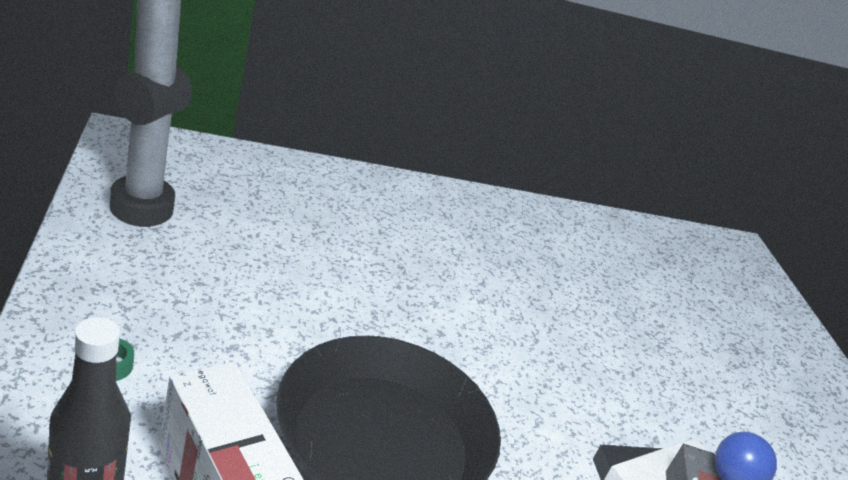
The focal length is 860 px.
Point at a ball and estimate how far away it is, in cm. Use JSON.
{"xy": [745, 458], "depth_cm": 81.2}
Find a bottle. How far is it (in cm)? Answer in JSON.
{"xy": [91, 411], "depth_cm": 64.8}
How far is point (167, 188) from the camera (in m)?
1.139
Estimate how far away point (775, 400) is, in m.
1.177
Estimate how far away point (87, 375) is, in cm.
63.2
